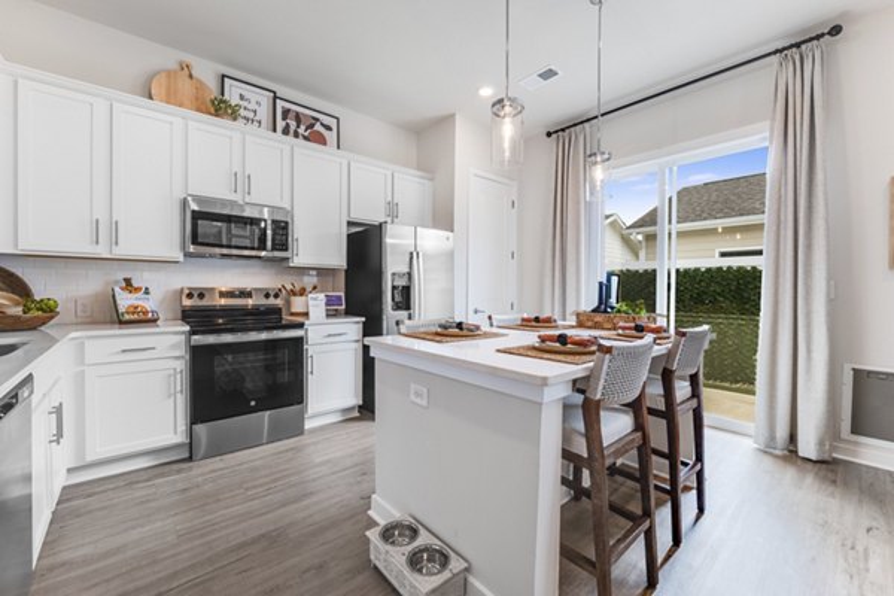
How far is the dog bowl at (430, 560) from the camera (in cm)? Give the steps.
Edge pixels: (406, 560), (450, 560)
Actual size ≈ 17.3 cm
Size in pixels = 450 − 406 = 44 px
Focal length ≈ 390 px
Depth = focal length × actual size ÷ size in pixels = 390 × 17.3 ÷ 44 = 153.3 cm
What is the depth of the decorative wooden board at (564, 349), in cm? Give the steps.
Edge pixels: (532, 347), (596, 350)
Actual size ≈ 26.4 cm
Size in pixels = √((596 − 532)² + (350 − 347)²) = 64 px
Depth = focal length × actual size ÷ size in pixels = 390 × 26.4 ÷ 64 = 160.9 cm
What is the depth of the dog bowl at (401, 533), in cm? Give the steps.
Edge pixels: (379, 533), (419, 533)
Actual size ≈ 17.6 cm
Size in pixels = 419 − 379 = 40 px
Depth = focal length × actual size ÷ size in pixels = 390 × 17.6 ÷ 40 = 171.6 cm
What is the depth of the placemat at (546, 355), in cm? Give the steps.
Edge pixels: (497, 349), (594, 359)
Actual size ≈ 38.5 cm
Size in pixels = √((594 − 497)² + (359 − 349)²) = 98 px
Depth = focal length × actual size ÷ size in pixels = 390 × 38.5 ÷ 98 = 153.2 cm
